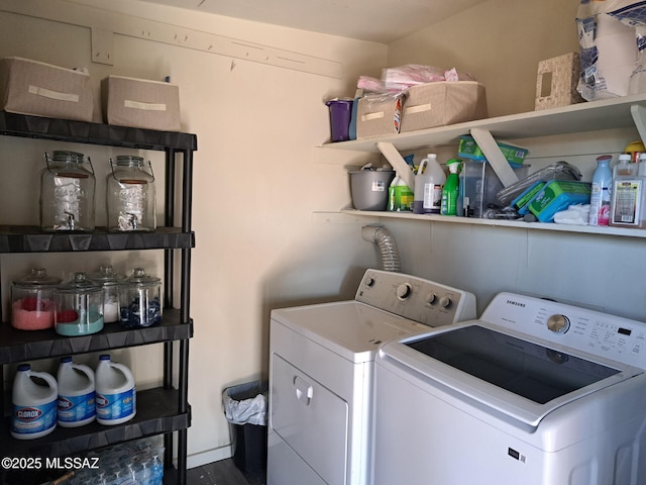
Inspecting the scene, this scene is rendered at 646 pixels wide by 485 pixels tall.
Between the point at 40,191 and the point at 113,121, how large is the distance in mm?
410

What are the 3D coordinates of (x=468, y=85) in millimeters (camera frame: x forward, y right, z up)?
(1764, 565, 608)

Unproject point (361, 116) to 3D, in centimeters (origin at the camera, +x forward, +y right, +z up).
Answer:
(216, 18, 60)

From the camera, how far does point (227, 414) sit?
2156 millimetres

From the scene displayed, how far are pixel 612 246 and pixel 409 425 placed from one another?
947mm

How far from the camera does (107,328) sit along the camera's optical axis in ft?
5.54

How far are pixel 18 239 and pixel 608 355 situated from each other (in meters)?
1.84

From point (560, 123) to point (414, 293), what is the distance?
0.88m

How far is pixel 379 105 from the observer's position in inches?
80.4

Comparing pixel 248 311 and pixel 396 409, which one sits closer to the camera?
pixel 396 409

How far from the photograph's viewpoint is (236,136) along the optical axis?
7.20 feet

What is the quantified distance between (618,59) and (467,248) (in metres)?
0.99

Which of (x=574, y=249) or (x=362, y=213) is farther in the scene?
(x=362, y=213)

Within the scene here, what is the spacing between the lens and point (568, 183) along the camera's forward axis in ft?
4.79

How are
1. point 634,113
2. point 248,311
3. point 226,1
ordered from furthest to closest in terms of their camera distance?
point 248,311, point 226,1, point 634,113

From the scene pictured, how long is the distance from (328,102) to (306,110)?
12 centimetres

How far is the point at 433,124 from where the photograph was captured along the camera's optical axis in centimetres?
179

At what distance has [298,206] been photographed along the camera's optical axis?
2.41 meters

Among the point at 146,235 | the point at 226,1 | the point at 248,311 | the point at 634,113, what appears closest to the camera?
the point at 634,113

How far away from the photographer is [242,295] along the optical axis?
2.30 m

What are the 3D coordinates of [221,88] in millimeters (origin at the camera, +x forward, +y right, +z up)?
(2131, -475, 721)

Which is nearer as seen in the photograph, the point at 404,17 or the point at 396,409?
the point at 396,409

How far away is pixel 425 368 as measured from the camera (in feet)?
4.20
